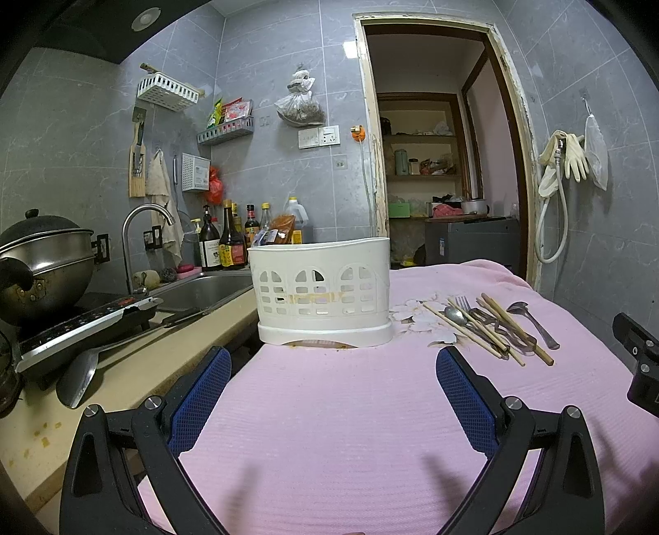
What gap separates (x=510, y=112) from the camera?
2.558ft

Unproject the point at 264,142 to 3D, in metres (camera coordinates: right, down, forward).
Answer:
(-0.291, -0.597, 0.971)

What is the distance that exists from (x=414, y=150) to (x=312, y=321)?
2.282 meters

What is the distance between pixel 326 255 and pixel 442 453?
0.230m

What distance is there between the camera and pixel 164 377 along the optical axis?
22.9 cm

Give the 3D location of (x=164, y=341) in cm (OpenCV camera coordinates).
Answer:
(-25.6, 9.9, 32.1)

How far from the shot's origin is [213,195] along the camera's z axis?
0.984 meters

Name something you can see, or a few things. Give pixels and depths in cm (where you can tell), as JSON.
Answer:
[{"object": "spatula", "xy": [78, 379]}, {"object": "separate metal spoon", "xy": [531, 319], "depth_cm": 29.2}, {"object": "pink cloth", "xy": [350, 432], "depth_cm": 16.5}, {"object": "round spoon", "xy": [455, 315], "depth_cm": 35.3}, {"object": "white plastic utensil holder", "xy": [323, 290], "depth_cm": 29.8}, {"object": "steel pot", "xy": [45, 264]}]

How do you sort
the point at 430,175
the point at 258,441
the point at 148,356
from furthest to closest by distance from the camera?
1. the point at 430,175
2. the point at 148,356
3. the point at 258,441

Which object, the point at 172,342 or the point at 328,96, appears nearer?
the point at 172,342

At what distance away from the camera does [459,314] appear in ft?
1.152

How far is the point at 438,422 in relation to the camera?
0.528ft

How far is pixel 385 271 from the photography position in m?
0.303

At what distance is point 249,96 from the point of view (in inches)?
36.55

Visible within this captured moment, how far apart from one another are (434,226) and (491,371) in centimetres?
140.8

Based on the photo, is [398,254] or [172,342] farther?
[398,254]

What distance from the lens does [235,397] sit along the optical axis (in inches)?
8.30

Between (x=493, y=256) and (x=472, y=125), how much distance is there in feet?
4.214
